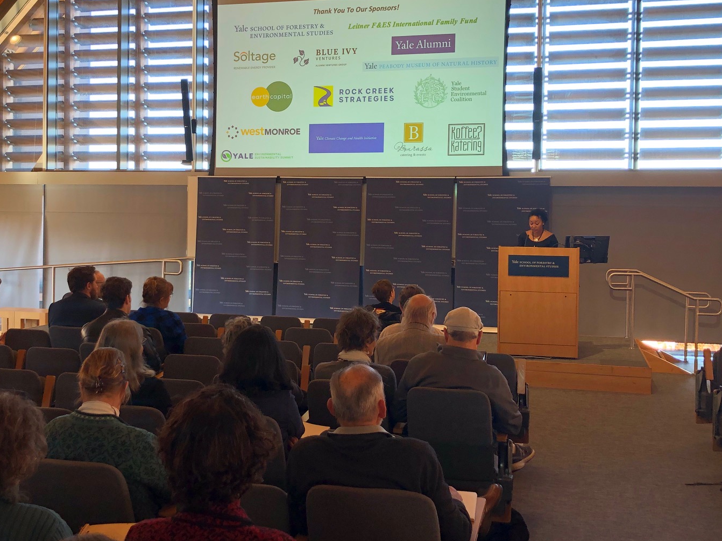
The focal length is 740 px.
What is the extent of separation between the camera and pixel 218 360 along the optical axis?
449cm

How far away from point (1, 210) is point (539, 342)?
29.8 ft

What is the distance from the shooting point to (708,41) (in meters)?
9.74

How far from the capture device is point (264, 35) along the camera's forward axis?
1044cm

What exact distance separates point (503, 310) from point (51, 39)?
349 inches

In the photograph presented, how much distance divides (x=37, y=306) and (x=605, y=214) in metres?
8.77

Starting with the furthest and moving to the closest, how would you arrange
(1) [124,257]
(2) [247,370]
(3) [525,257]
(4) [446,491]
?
1. (1) [124,257]
2. (3) [525,257]
3. (2) [247,370]
4. (4) [446,491]

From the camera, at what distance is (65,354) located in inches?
180

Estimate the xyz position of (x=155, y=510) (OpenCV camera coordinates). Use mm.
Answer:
(-709, 824, 2567)

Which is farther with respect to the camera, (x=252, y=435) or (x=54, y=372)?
(x=54, y=372)

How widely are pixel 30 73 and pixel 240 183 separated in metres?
4.59

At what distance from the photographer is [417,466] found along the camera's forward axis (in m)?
2.37

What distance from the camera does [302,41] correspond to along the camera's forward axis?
10.3m

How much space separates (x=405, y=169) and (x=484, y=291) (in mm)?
1963

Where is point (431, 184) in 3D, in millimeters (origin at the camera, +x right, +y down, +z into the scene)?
(945, -1156, 9976)

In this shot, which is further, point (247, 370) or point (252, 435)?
point (247, 370)

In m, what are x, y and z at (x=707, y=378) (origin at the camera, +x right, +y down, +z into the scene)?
(2.80, 0.87, 6.14)

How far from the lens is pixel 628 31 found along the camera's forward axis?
993 centimetres

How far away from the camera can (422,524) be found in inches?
87.4

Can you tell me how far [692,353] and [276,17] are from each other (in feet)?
23.9

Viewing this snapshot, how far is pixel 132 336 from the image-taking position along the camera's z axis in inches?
135

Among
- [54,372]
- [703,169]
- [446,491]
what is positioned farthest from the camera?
[703,169]

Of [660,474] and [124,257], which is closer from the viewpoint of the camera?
[660,474]
